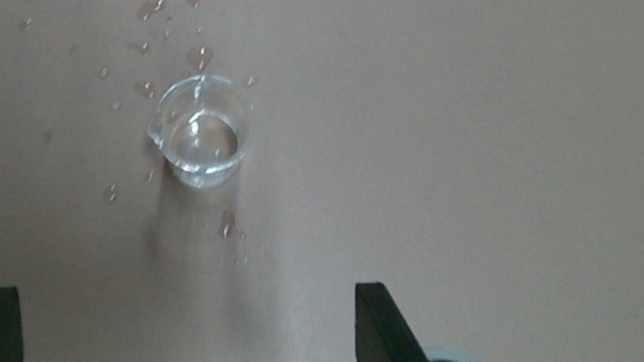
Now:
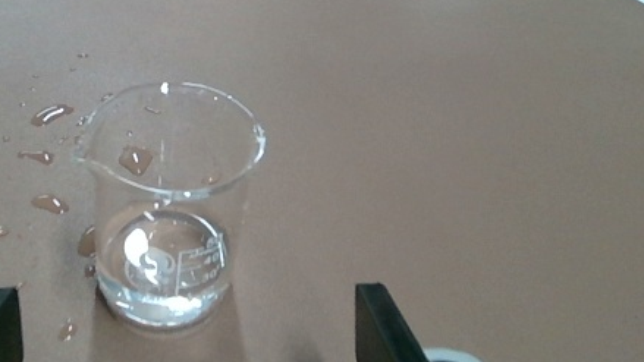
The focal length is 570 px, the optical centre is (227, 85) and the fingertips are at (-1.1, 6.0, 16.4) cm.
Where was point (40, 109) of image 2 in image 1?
[143, 2]
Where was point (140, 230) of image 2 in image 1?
[194, 122]
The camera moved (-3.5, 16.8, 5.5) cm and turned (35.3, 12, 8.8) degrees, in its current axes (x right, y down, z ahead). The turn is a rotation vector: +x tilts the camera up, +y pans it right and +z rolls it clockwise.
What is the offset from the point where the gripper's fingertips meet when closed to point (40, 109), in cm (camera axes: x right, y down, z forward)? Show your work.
In image 1: (143, 2)
Lens distortion: small
With the camera's turn undone = (143, 2) rotated by (-35.3, -12, -8.8) degrees = (10, 411)
Parallax in y = 411 - 109 = 302 px
Pixels from centre = 411 - 85 = 326 px
Depth = (focal length · move down - pixels from centre · move ahead) / parallax = (570 · 16.8 - 326 · 5.5) / 302 = (9576 - 1793) / 302 = 7783 / 302 = 25.8 cm
Right of the camera = (x - centre x) · depth / focal length = (40 - 227) · 25.8 / 570 = -8.5 cm
Down from the camera = (y - centre y) · depth / focal length = (109 - 85) · 25.8 / 570 = 1.1 cm
From the fingertips = (right, down, depth) - fingertips = (-8.5, 1.1, 25.8) - (-1.1, 6.0, 16.4) = (-7.4, -4.9, 9.4) cm
If I closed now, would that point be between the fingertips? no
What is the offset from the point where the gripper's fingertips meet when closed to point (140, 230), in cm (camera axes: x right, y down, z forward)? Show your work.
In image 1: (194, 122)
Lens distortion: small
With the camera's turn undone = (194, 122) rotated by (-35.3, -12, -8.8) degrees = (81, 577)
Parallax in y = 577 - 230 = 347 px
Pixels from centre = 577 - 85 = 492 px
Depth = (focal length · move down - pixels from centre · move ahead) / parallax = (570 · 16.8 - 492 · 5.5) / 347 = (9576 - 2706) / 347 = 6870 / 347 = 19.8 cm
Right of the camera = (x - centre x) · depth / focal length = (140 - 227) · 19.8 / 570 = -3.0 cm
Down from the camera = (y - centre y) · depth / focal length = (230 - 85) · 19.8 / 570 = 5.0 cm
From the fingertips = (right, down, depth) - fingertips = (-3.0, 5.0, 19.8) - (-1.1, 6.0, 16.4) = (-1.9, -1.0, 3.4) cm
If I closed now, would that point be between the fingertips? no
